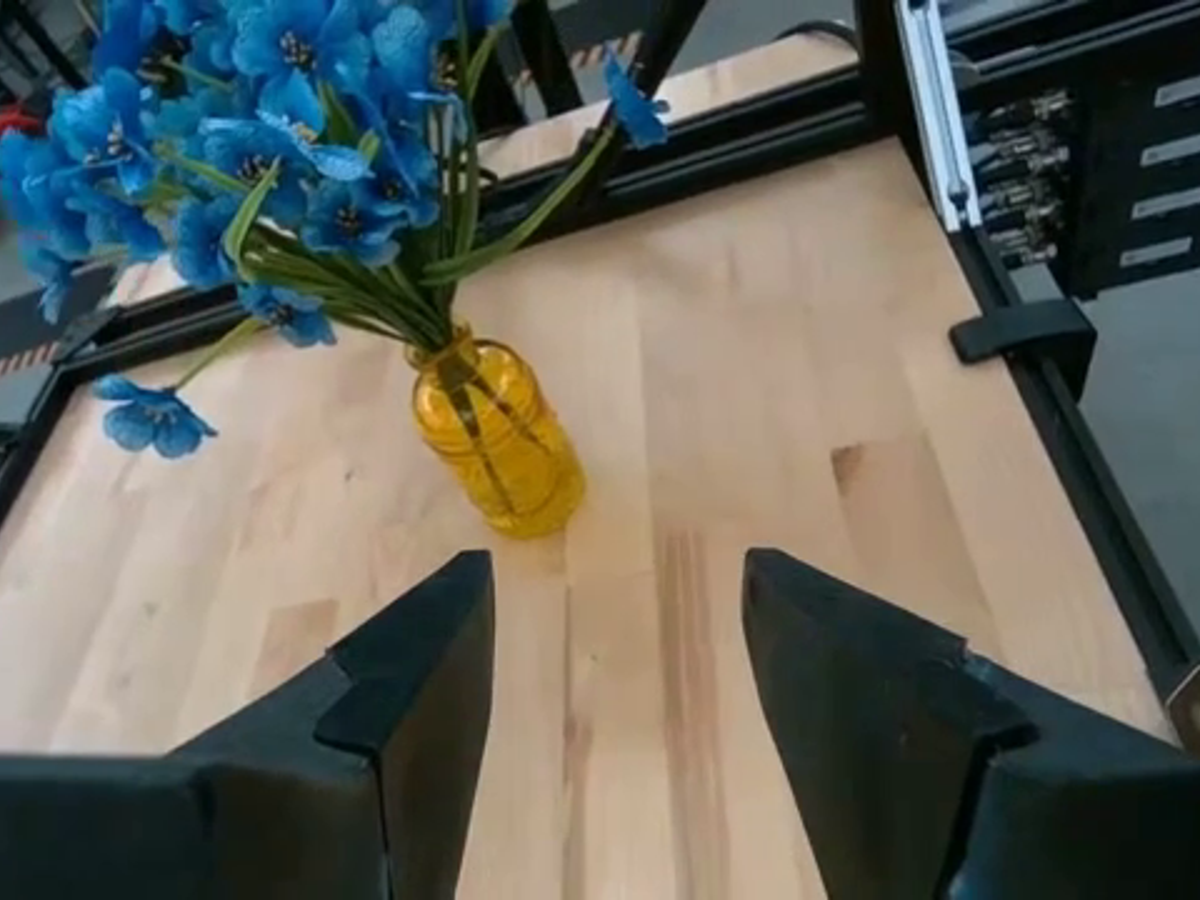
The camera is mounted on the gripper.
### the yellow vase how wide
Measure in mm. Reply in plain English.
The yellow vase is roughly 58 millimeters across.

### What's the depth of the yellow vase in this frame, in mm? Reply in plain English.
The yellow vase appears at a camera distance of 384 millimeters.

